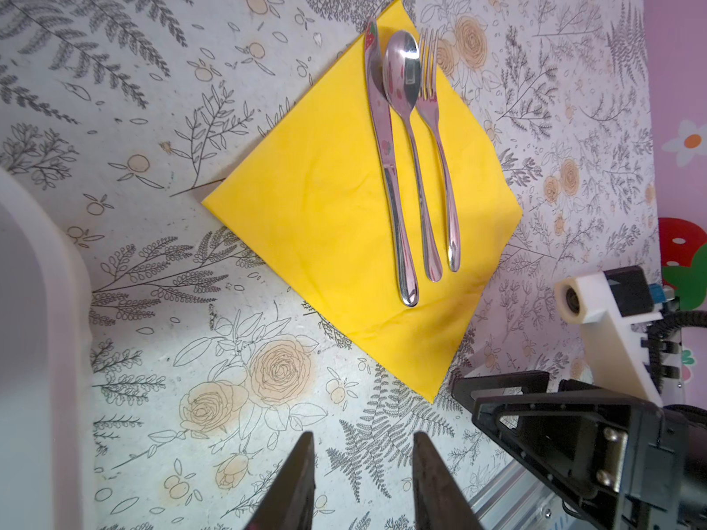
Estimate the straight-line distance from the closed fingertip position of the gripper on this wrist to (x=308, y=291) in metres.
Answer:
0.11

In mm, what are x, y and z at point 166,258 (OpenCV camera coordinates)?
(-95, -3, 156)

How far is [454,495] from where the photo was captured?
64 mm

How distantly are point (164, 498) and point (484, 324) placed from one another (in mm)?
255

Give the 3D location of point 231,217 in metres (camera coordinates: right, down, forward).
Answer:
(-0.065, -0.023, 0.162)

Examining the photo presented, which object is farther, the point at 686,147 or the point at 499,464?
the point at 686,147

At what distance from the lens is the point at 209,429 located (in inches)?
6.45

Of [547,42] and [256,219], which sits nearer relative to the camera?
[256,219]

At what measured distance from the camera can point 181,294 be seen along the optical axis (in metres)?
0.16

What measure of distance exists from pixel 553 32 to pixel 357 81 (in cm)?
26.0

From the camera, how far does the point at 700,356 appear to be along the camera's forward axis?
0.49 meters

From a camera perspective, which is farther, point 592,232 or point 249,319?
point 592,232

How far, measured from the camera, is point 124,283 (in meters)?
0.15

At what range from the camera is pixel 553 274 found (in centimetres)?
31.6

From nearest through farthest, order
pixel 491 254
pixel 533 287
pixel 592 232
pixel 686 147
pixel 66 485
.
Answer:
1. pixel 66 485
2. pixel 491 254
3. pixel 533 287
4. pixel 592 232
5. pixel 686 147

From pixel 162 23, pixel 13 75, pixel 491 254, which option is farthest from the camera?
pixel 491 254

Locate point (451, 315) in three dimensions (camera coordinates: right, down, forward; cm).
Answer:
(8.1, 4.0, 24.1)

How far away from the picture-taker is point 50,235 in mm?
88

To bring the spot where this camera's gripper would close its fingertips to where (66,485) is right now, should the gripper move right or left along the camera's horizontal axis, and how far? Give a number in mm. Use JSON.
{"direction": "left", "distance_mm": 88}

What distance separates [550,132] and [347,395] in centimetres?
32.4

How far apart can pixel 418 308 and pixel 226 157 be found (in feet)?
0.52

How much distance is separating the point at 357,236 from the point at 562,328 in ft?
0.92

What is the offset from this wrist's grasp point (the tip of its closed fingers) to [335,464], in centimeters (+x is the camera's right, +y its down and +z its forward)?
(-1.5, 7.3, 10.6)

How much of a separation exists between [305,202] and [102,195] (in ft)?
0.32

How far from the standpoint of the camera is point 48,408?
86mm

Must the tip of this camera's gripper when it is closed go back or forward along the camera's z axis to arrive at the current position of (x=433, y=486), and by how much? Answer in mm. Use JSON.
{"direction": "back", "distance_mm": 24}

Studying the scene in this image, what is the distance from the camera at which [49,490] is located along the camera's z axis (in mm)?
87
